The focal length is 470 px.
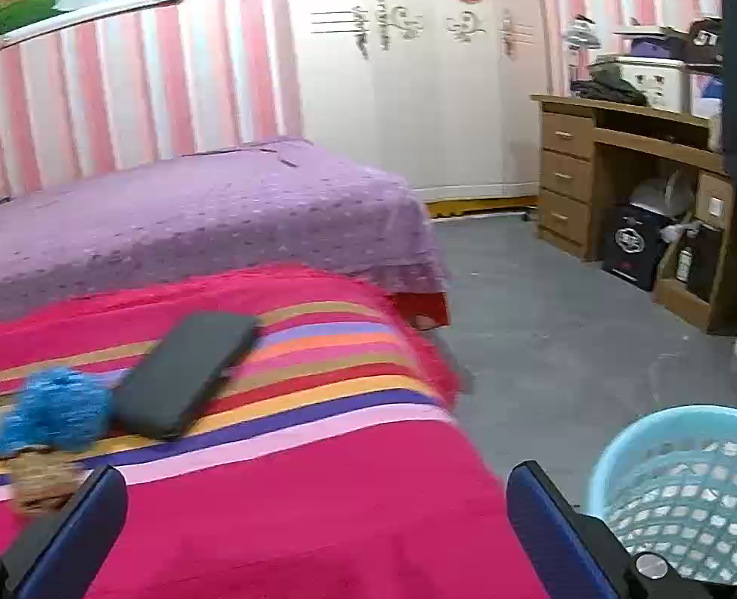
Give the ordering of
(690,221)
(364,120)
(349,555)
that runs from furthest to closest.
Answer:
(364,120) → (690,221) → (349,555)

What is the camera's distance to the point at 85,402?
0.266 metres

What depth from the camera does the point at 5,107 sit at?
209.9cm

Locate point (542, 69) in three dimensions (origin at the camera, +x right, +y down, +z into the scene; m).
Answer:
(1.108, -1.435, 2.521)

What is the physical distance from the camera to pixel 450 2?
222.0cm

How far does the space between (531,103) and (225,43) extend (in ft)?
6.179

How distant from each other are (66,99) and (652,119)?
3087mm

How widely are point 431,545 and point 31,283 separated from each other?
1036mm

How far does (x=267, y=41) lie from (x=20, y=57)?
159.6cm

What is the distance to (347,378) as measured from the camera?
0.341 metres

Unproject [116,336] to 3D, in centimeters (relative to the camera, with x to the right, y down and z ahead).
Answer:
(-23.8, 3.2, 39.8)

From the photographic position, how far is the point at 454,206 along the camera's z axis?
8.767 ft

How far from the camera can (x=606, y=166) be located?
1.820 m

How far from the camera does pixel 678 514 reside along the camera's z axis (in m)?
0.315

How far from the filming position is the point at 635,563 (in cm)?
6.5

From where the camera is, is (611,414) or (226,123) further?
(226,123)

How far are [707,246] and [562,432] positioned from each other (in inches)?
38.12

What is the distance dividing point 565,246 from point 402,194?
1.334 metres

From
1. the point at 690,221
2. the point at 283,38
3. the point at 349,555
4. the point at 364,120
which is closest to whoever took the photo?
the point at 349,555

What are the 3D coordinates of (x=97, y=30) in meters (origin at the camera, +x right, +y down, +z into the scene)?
(-1.571, -1.698, 2.155)

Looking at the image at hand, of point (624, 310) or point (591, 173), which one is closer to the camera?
point (624, 310)

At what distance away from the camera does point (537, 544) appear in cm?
8.9

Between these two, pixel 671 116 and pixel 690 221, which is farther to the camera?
pixel 690 221
